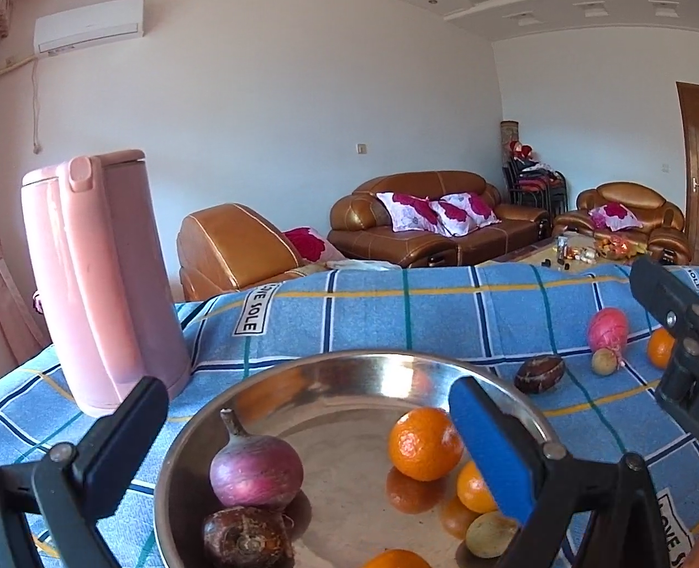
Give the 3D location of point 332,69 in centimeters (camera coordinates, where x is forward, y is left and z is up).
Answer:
(246.1, 9.3, 181.6)

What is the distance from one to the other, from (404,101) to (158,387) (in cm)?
344.5

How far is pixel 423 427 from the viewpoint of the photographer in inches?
7.10

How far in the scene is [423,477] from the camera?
0.562 ft

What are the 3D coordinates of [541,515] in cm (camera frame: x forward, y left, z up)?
(4.8, -4.0, -4.6)

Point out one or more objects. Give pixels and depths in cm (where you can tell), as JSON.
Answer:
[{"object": "steel bowl", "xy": [206, 436], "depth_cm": 19.1}, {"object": "tall pink kettle", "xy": [107, 282], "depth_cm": 16.6}, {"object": "purple onion", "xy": [256, 472], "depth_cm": 14.9}, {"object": "small yellow-green fruit", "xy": [489, 534], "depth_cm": 12.2}, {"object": "orange", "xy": [660, 348]}, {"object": "brown taro-like root", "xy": [246, 540], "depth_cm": 12.3}]

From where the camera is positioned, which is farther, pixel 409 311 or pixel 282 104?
pixel 282 104

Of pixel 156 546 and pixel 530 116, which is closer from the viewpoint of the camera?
pixel 156 546

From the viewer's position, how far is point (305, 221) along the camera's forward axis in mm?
2622

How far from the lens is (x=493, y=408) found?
0.089 meters

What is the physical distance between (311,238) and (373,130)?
1.449 m

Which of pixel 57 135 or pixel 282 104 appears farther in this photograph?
pixel 282 104

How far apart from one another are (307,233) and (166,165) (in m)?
1.086

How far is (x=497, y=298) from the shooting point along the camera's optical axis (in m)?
0.331

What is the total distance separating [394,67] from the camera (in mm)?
2809

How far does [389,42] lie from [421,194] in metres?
1.616

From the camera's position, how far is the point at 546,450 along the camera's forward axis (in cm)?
6.9

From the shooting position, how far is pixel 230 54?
196.5cm
